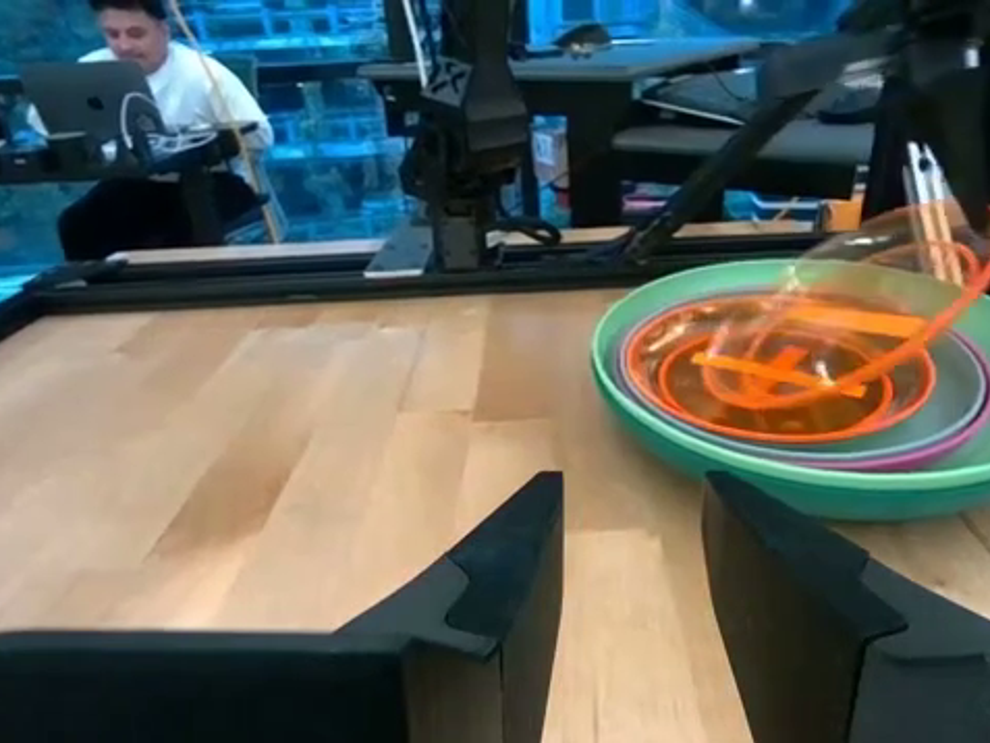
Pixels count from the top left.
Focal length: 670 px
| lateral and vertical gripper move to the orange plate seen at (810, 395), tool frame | Right 11 cm and down 7 cm. |
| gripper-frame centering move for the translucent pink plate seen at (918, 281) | Right 21 cm and down 3 cm. |
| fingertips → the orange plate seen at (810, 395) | 25 cm. |
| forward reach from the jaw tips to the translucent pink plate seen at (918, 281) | 32 cm. |
